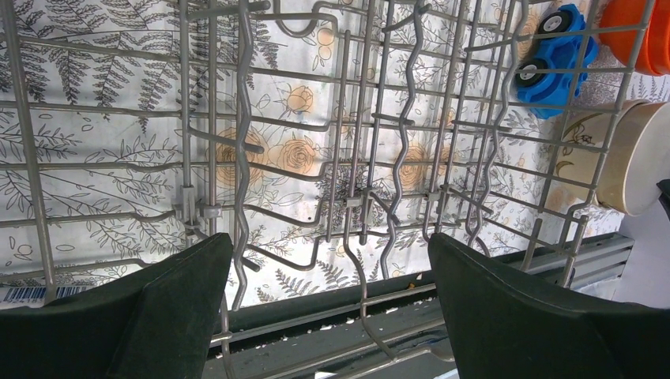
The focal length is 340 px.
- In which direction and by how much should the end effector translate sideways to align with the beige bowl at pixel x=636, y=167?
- right 11.1 inches
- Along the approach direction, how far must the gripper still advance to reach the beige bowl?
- 5.5 inches
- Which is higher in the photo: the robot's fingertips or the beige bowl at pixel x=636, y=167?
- the beige bowl at pixel x=636, y=167
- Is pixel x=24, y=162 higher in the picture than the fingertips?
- yes
